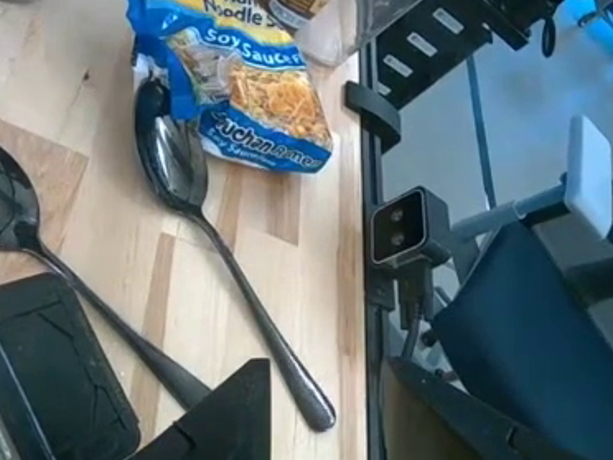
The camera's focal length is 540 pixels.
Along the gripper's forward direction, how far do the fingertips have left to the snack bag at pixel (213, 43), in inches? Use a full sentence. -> The approach depth from the fingertips to the snack bag at pixel (213, 43) is about 8.8 inches.
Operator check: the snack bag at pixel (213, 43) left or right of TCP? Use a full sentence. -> The snack bag at pixel (213, 43) lies to the gripper's left.
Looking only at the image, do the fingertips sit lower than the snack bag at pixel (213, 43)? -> Yes.
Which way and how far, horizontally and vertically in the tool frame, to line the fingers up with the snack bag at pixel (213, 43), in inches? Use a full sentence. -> The gripper should go 2.0 inches to the left and 3.2 inches up.
